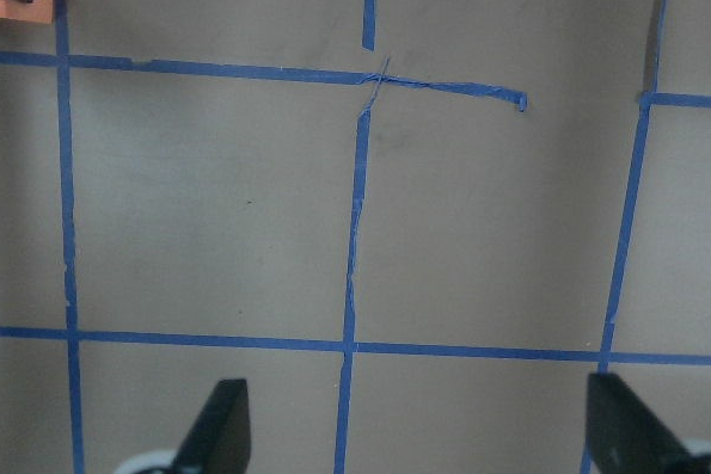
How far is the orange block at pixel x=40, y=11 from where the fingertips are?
16.0 inches.

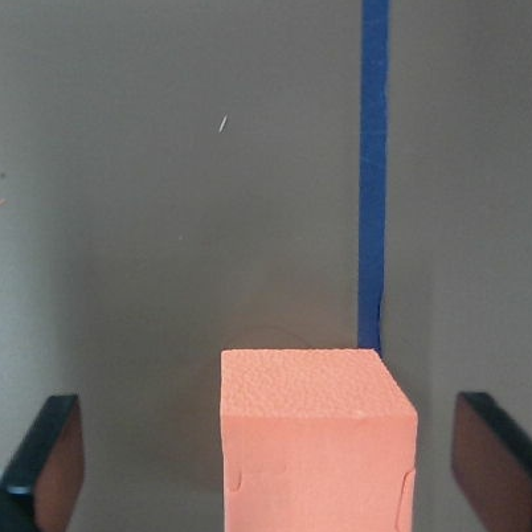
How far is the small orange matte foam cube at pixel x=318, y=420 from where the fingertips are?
1.3 inches.

